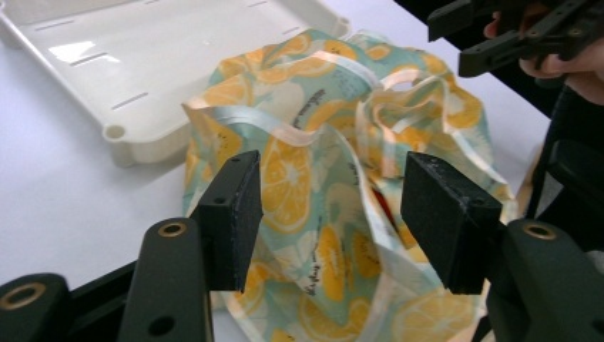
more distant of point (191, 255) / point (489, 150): Point (489, 150).
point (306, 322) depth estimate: 21 cm.
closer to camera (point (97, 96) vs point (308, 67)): Point (308, 67).
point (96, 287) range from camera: 6 cm.
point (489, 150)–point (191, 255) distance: 23 cm.
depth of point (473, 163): 22 cm.
